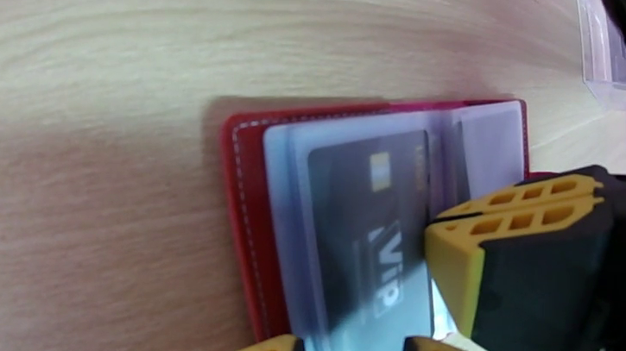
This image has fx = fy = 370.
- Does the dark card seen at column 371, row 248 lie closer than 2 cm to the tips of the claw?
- no
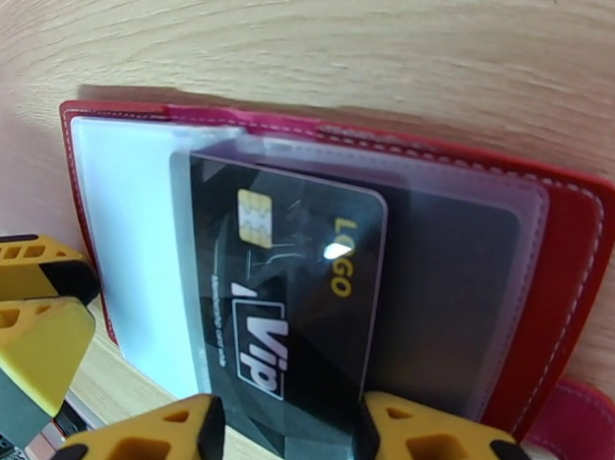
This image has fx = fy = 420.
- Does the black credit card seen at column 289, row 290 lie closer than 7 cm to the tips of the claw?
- yes
